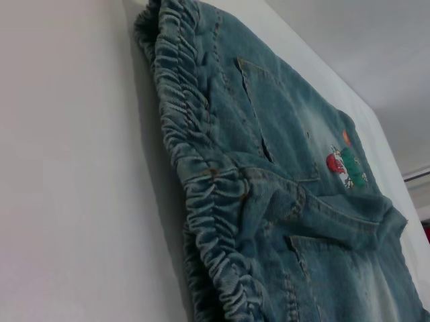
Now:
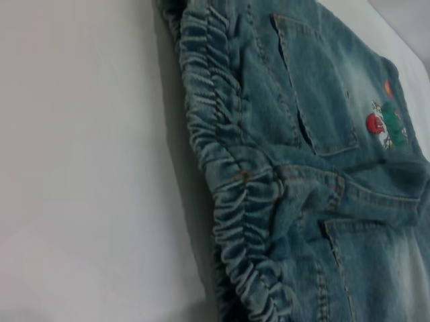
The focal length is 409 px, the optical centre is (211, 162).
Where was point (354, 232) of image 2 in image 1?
[319, 251]
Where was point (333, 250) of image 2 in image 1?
[300, 262]
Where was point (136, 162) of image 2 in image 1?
[117, 169]
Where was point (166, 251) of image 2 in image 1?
[144, 249]
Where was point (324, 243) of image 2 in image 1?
[290, 255]
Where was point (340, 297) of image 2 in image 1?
[308, 304]
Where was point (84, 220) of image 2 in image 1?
[70, 213]
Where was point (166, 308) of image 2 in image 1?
[145, 300]
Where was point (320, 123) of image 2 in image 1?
[283, 153]
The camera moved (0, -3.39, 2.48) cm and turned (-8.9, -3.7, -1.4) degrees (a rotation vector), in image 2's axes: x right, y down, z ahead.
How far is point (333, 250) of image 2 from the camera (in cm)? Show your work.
In image 1: (300, 262)
Lens distortion: small
Corrected for the turn = (300, 262) rotated by (8.9, 3.7, 1.4) degrees = (324, 200)
Disparity in y = 200 - 250 = -50 px
Pixels from centre = 200 - 162 = 38 px
Depth = (focal length * move down - pixels from centre * move ahead) / disparity = (409 * (-3.39) - 38 * 2.48) / (-50) = (-1386.51 - 94.24) / (-50) = -1480.75 / (-50) = 29.6 cm
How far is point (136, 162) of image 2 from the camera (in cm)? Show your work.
In image 1: (117, 169)
Lens distortion: small
Corrected for the turn = (117, 169) rotated by (8.9, 3.7, 1.4) degrees = (144, 103)
Disparity in y = 103 - 162 = -59 px
Pixels from centre = 103 - 162 = -59 px
Depth = (focal length * move down - pixels from centre * move ahead) / disparity = (409 * (-3.39) - (-59) * 2.48) / (-59) = (-1386.51 - (-146.32)) / (-59) = -1240.19 / (-59) = 21.0 cm
